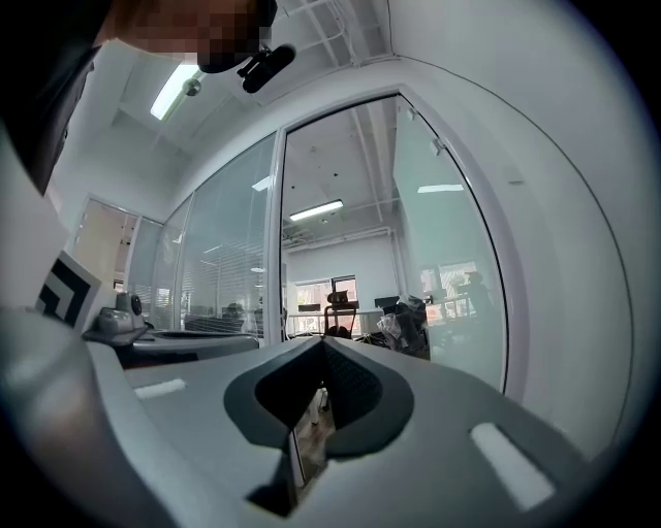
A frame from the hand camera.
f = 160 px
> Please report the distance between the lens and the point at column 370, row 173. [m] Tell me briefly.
Around 3.1 meters.
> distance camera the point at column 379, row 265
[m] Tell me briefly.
Roughly 4.6 meters from the viewpoint.
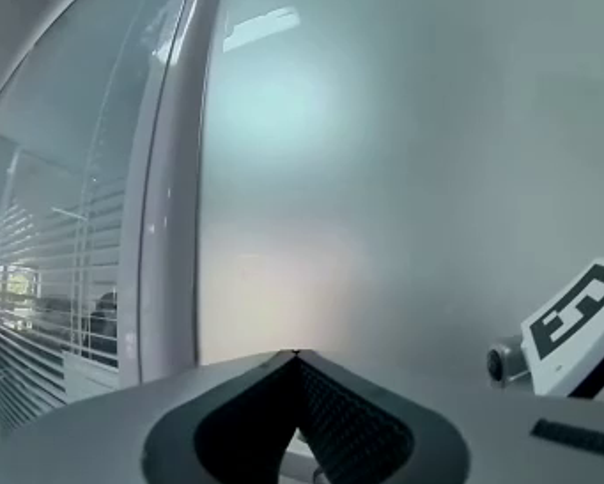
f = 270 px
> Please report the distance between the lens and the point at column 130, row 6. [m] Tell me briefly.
Around 0.4 meters.
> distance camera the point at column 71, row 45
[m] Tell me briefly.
Roughly 0.6 meters from the viewpoint.
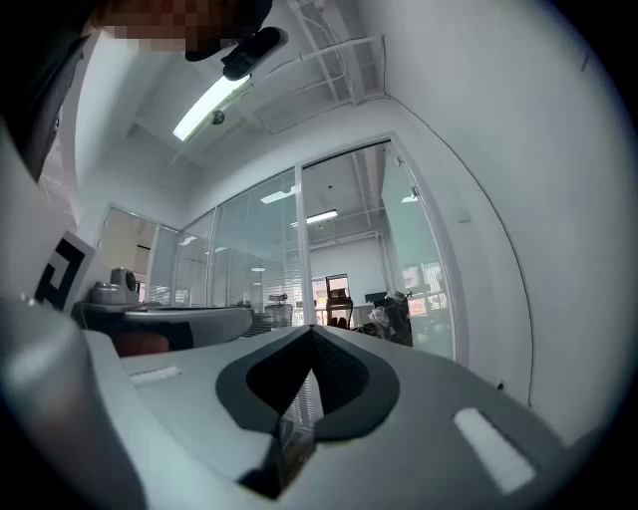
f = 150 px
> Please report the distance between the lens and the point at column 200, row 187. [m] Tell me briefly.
Around 2.4 meters.
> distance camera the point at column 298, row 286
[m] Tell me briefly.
Roughly 1.1 meters from the viewpoint.
